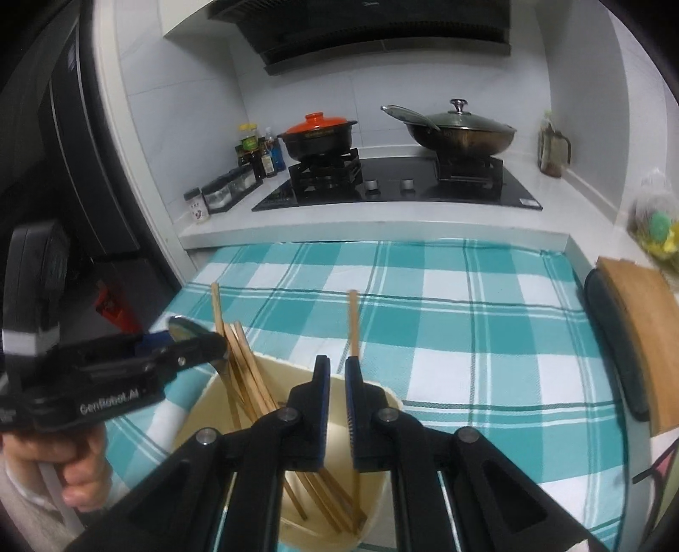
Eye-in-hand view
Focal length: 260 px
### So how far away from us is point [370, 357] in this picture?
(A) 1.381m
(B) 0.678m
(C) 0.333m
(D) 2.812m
(C) 0.333m

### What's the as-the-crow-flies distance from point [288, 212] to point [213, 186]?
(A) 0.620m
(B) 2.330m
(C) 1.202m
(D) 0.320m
(D) 0.320m

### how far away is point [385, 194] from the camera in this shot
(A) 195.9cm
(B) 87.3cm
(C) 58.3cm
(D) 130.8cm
(C) 58.3cm

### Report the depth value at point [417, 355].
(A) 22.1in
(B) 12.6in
(B) 12.6in

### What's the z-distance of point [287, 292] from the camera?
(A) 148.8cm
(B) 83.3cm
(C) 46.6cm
(C) 46.6cm

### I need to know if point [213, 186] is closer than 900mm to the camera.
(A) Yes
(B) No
(A) Yes

